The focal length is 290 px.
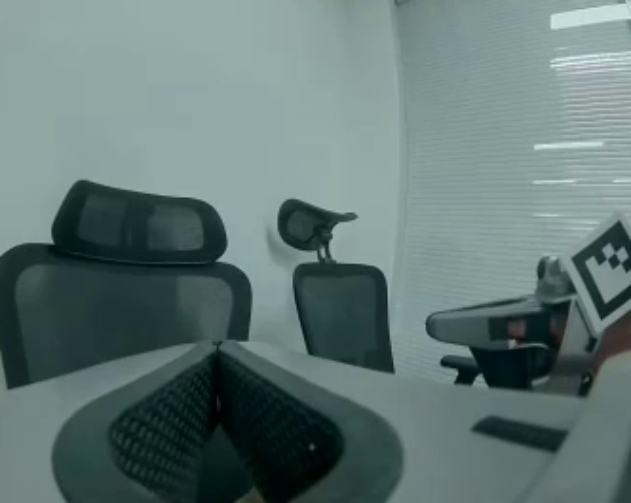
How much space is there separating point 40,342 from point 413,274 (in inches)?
49.49

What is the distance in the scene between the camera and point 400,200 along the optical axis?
1273 mm

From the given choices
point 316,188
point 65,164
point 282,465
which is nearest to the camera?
point 282,465

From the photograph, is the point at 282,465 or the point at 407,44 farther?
the point at 407,44

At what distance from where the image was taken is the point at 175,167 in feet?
2.159

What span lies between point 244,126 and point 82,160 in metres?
0.519

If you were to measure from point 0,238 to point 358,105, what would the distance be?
149.1 cm

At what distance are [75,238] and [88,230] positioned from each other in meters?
0.031

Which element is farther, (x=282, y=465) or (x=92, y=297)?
(x=92, y=297)

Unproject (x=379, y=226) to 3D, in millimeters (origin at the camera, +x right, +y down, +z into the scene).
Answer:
(281, -105, 1325)

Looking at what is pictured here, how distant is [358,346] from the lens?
0.918 metres

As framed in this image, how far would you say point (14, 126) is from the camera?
315 millimetres

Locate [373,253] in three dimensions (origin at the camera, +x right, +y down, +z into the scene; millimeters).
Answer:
(255, 10, 1337)

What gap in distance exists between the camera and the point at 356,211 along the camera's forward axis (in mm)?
1373

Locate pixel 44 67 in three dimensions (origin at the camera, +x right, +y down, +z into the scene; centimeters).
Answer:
(-53.5, -38.2, 33.5)

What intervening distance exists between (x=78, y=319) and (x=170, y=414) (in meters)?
0.454

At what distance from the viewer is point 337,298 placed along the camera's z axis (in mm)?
899

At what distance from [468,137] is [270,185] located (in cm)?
83.9

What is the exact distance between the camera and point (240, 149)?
838mm

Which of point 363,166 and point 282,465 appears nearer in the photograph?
point 282,465

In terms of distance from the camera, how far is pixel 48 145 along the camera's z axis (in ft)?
1.259

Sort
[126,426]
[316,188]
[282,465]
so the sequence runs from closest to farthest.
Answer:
1. [126,426]
2. [282,465]
3. [316,188]

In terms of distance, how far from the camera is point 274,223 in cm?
100.7
